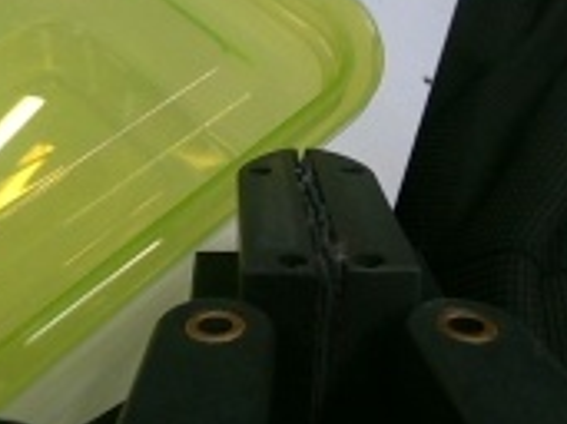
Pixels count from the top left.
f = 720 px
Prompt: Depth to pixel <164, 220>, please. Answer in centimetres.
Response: About 16.7 cm.

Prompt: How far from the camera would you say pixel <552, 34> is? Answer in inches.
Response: About 11.1 in.

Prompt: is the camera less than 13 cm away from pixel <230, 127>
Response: Nope.

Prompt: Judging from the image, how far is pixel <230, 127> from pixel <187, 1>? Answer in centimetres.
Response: About 4.7 cm.

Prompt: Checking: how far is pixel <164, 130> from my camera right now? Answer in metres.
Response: About 0.181 m.

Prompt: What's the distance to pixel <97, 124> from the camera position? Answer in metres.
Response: About 0.178 m.

